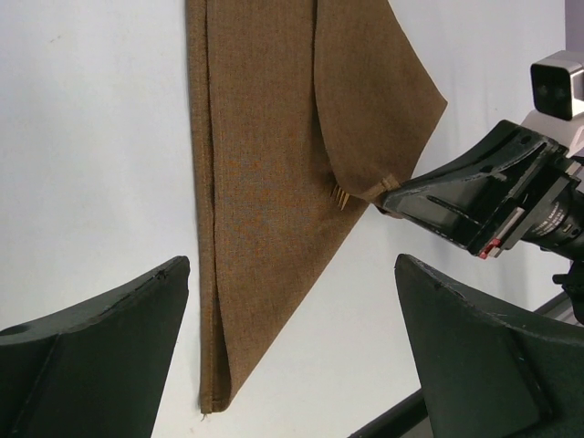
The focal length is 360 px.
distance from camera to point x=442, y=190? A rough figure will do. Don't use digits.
eleven inches

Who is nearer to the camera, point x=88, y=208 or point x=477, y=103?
point x=88, y=208

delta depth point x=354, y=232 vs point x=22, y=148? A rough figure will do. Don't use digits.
six inches

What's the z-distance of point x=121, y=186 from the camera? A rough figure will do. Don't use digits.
ten inches

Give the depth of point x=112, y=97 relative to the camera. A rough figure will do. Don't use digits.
ten inches

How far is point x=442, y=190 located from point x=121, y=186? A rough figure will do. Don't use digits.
nine inches

